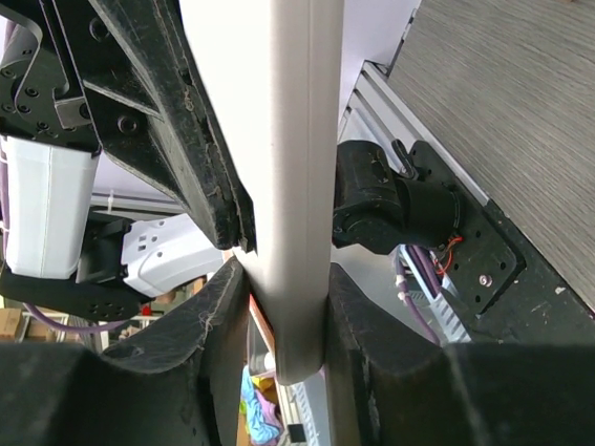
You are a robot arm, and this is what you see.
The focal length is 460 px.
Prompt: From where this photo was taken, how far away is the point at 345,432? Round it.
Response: 8 centimeters

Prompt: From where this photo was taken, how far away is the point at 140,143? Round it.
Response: 15 centimeters

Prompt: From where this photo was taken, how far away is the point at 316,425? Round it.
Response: 69 centimeters

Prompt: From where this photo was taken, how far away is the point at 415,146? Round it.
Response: 51 centimeters

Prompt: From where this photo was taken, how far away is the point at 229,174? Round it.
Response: 10 centimeters

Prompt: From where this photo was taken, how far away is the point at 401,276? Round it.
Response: 51 centimeters

